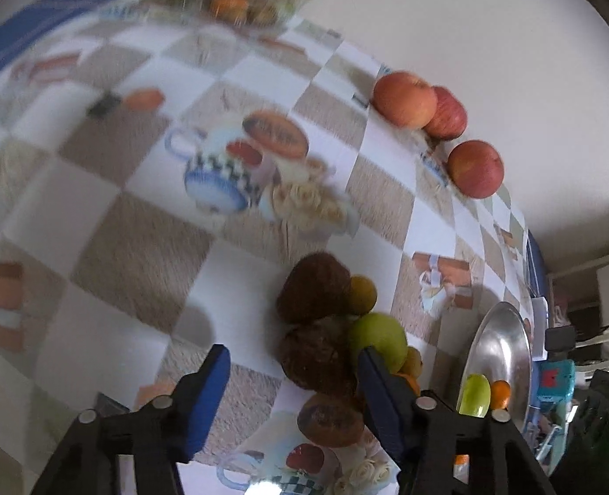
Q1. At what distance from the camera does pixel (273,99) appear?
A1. The depth is 19.9 cm.

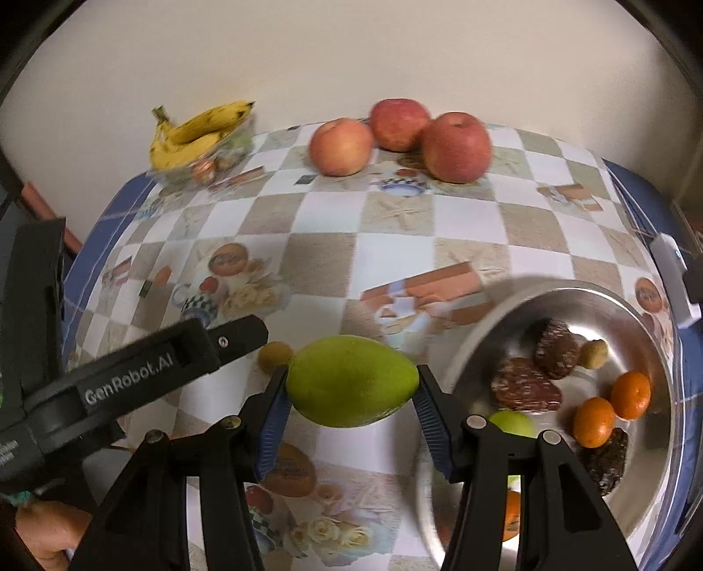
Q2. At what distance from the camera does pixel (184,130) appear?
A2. The depth is 30.5 cm.

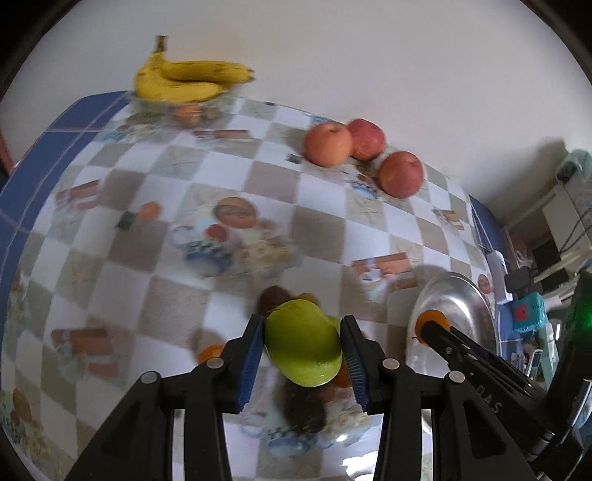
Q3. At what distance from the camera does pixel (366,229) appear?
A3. The depth is 28.7 cm.

